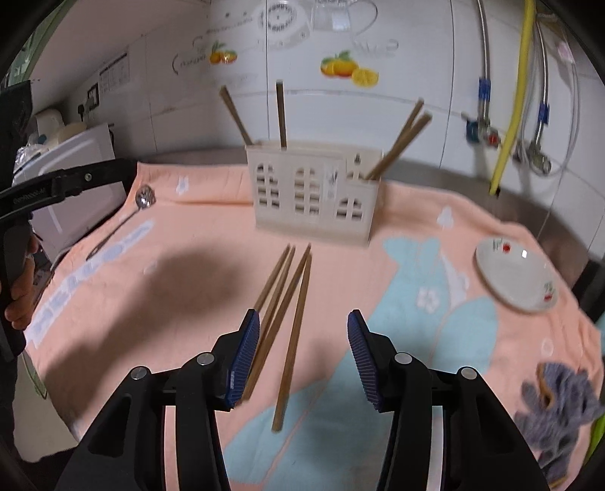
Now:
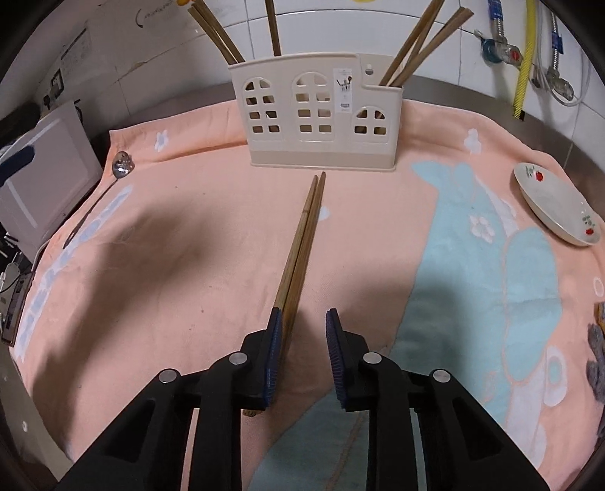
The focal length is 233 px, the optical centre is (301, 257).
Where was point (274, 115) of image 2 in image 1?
[277, 195]
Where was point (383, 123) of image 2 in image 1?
[359, 210]
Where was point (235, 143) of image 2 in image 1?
[245, 203]
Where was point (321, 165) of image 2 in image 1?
[309, 237]
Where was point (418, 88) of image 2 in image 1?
[402, 169]
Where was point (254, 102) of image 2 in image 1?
[263, 181]
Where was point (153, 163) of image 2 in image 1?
[173, 203]
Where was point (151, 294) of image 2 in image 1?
[171, 319]
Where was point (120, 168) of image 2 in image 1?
[143, 199]
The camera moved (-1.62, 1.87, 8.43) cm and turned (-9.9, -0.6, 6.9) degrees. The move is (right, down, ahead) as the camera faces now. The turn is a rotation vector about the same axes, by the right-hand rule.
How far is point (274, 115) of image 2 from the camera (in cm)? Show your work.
Same point in image 1: (277, 195)
Lens distortion: too large to triangulate
Depth by eye ≈ 23.0 cm
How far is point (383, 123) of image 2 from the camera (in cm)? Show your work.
Same point in image 1: (359, 210)
Lens distortion: too large to triangulate
Depth by eye ≈ 21.2 cm
